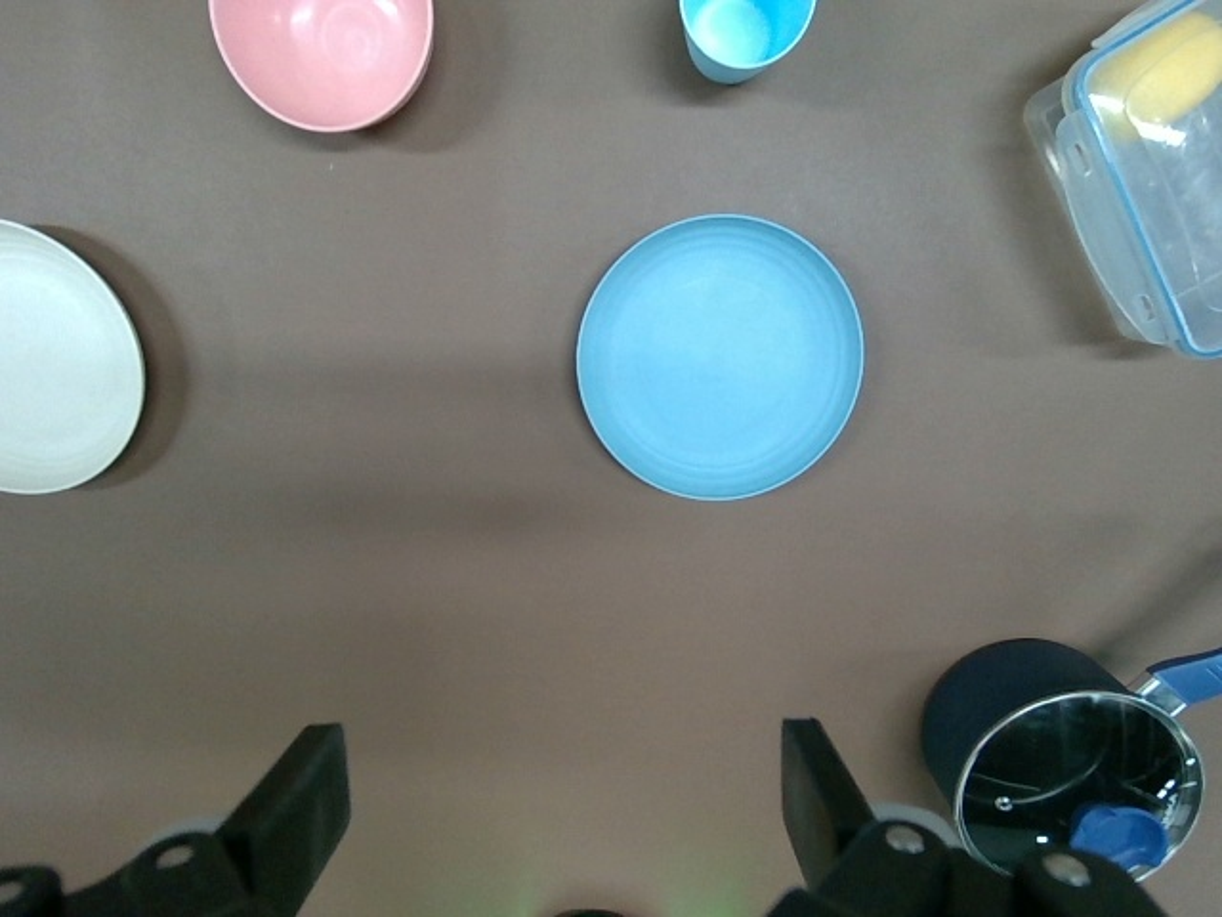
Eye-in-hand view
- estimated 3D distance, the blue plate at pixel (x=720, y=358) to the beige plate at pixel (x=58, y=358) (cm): 48.5
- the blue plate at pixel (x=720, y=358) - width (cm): 20.4
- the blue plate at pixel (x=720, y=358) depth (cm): 53.7
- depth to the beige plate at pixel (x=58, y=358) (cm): 53.6
